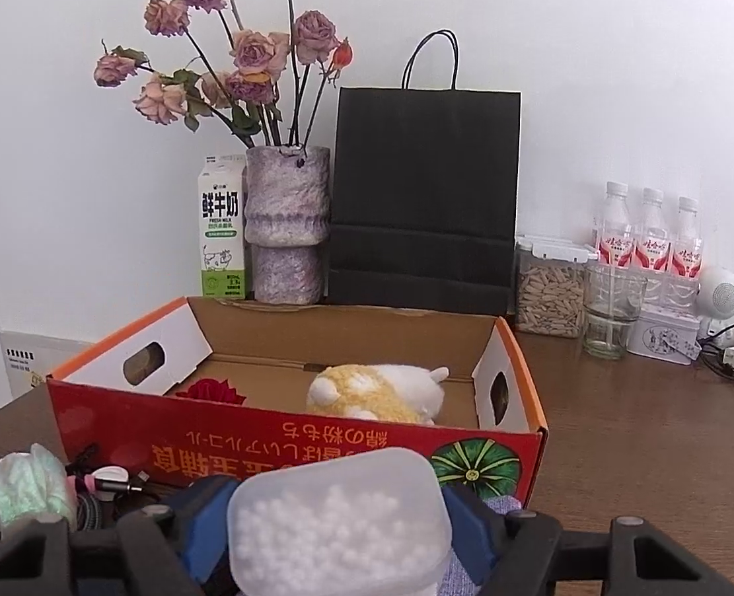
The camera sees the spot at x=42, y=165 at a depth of 93 cm.
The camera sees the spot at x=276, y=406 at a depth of 43 cm.
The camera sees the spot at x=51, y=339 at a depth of 104 cm.
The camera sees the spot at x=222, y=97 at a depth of 71 cm.
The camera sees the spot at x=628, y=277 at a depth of 58 cm.
